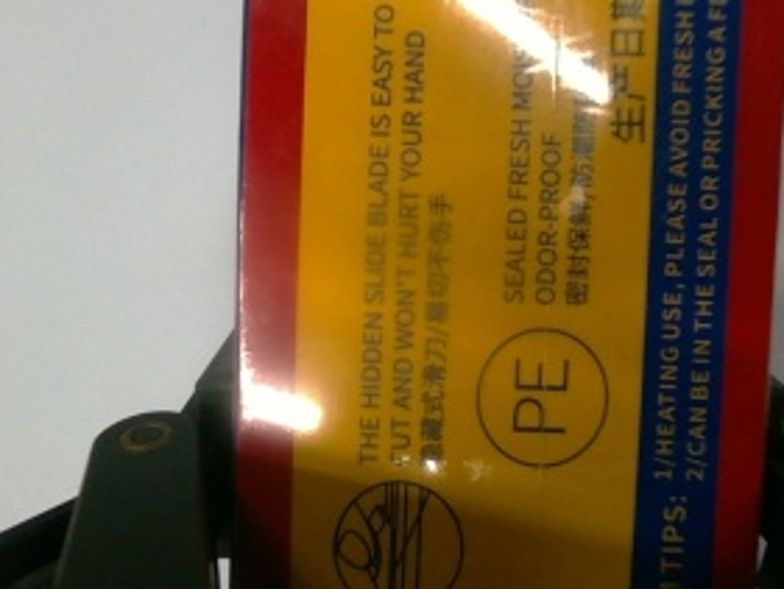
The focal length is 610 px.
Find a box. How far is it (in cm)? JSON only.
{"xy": [509, 302], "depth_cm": 6.7}
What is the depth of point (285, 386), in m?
0.069
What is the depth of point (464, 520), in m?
0.068
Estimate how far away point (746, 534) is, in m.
0.067
